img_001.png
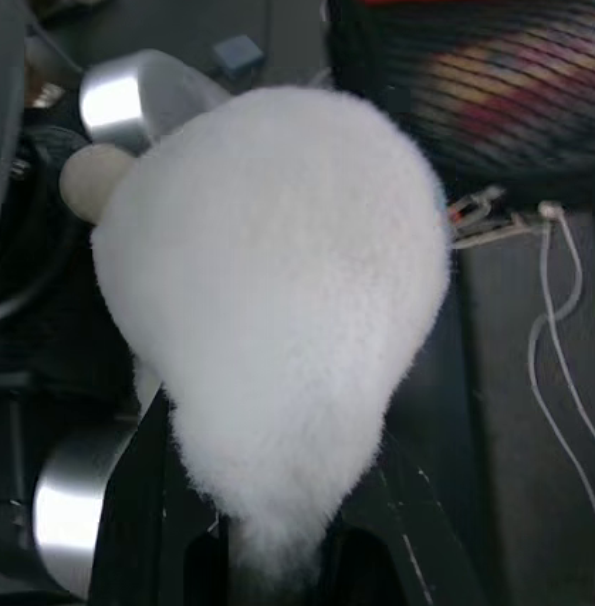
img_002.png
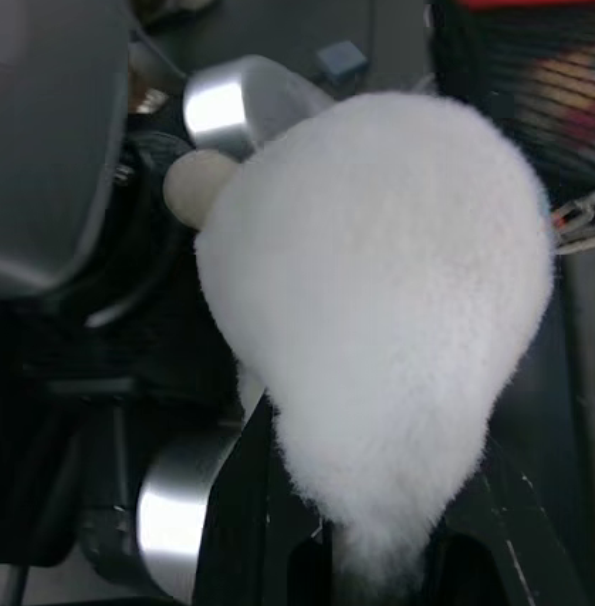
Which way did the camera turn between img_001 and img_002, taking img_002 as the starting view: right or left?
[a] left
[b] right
b
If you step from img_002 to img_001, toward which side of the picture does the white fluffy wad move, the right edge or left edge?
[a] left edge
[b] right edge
a
